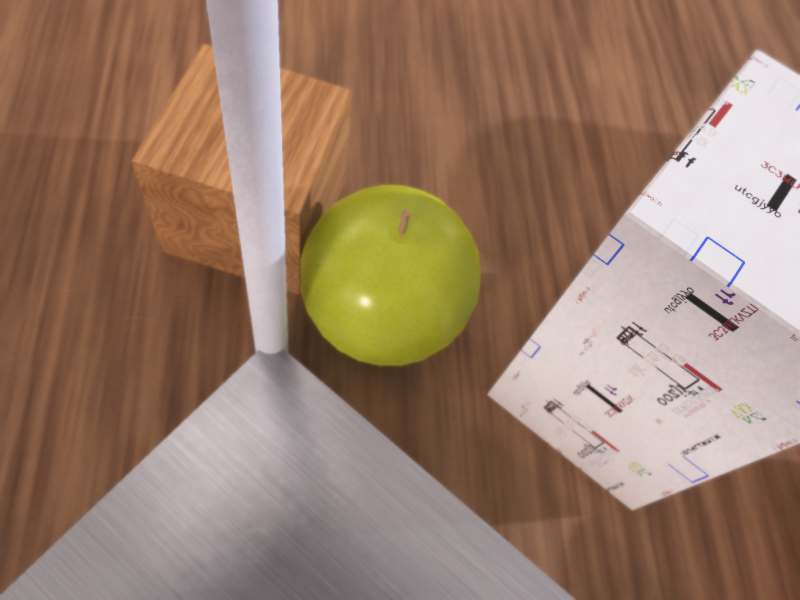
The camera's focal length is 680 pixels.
the spot at column 207, row 184 camera depth (centimetres): 21.4
closer: the box at column 683, row 311 or the cube at column 201, row 174: box
proximity winner the spot at column 353, row 320 vs the spot at column 608, row 302: spot at column 608, row 302
the spot at column 742, row 359 distance from lens (centimetres): 15.4
the spot at column 358, row 425 camera distance (centimetres): 22.7
